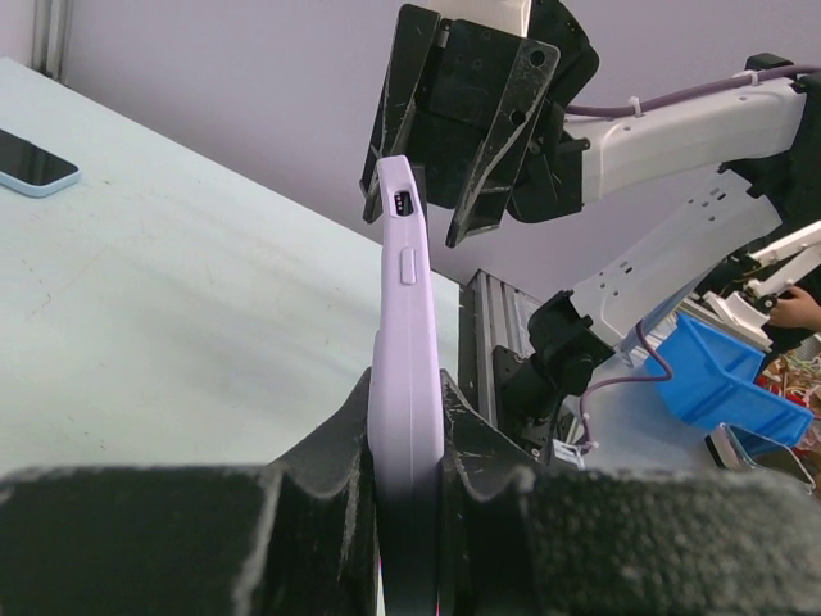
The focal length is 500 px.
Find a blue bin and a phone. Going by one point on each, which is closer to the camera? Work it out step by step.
Blue bin: pixel (711, 390), depth ≈ 75.5 cm
Phone: pixel (406, 416), depth ≈ 9.2 cm
Depths: 9.2 < 75.5
Answer: phone
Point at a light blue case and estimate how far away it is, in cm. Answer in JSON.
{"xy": [27, 189], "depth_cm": 48.9}
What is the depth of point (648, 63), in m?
0.67
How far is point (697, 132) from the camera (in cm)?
39.8
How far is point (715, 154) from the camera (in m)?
0.41
